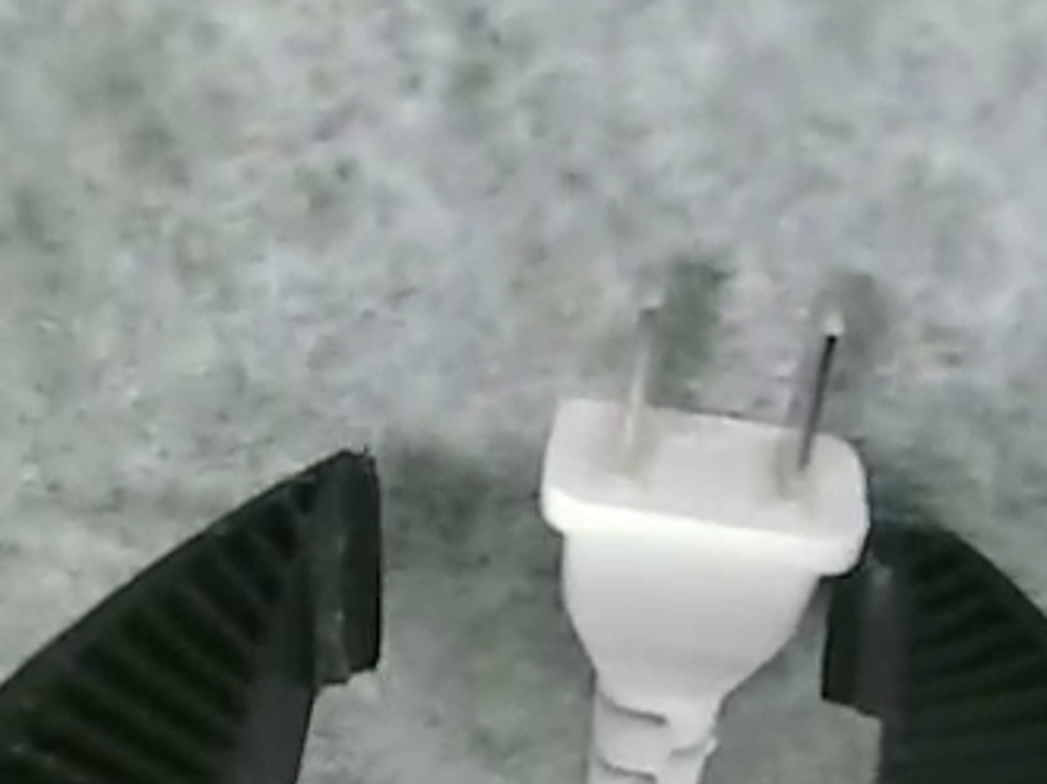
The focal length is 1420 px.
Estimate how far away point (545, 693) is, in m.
0.133
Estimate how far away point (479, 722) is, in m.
0.136
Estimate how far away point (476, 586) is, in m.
0.128
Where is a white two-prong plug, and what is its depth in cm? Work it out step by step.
Location: (700, 526)
Opposite edges: (564, 586), (864, 538)
Span in pixels = √((864 - 564)² + (586 - 538)²) = 304 px
True span ≈ 2.4 cm
Distance from the camera = focal length × true span / span in pixels = 1420 × 2.4 / 304 = 11.2 cm
